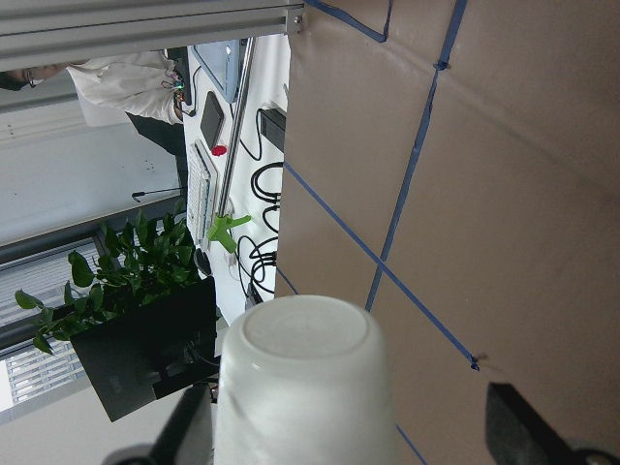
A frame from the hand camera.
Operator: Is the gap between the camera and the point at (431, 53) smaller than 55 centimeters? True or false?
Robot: True
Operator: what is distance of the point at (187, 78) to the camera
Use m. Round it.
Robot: That's 1.13 meters.
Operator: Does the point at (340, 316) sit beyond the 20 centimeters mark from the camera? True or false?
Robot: False
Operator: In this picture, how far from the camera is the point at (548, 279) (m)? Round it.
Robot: That's 0.36 meters.
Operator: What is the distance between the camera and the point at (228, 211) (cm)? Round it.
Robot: It's about 118 centimeters away.
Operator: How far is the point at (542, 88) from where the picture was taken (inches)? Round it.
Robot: The depth is 12 inches.
